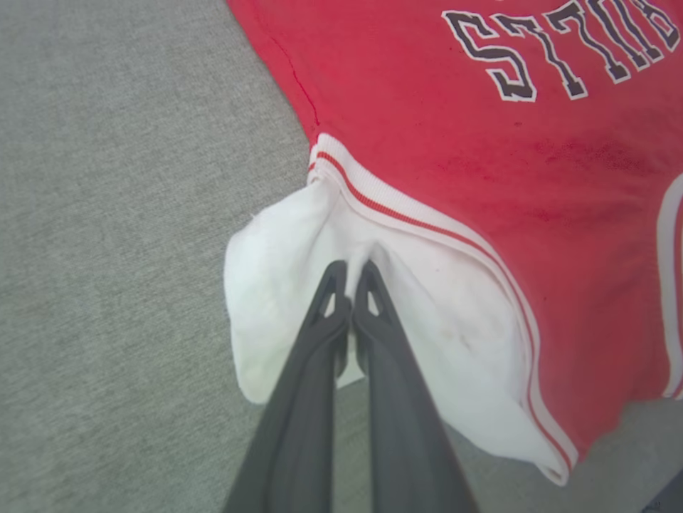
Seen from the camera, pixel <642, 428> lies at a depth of 0.134 m.
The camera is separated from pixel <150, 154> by 0.151 m.
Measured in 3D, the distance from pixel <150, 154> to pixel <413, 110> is 0.119 m.
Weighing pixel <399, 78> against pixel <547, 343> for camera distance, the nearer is pixel <547, 343>.
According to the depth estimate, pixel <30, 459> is 0.118 m from the camera.
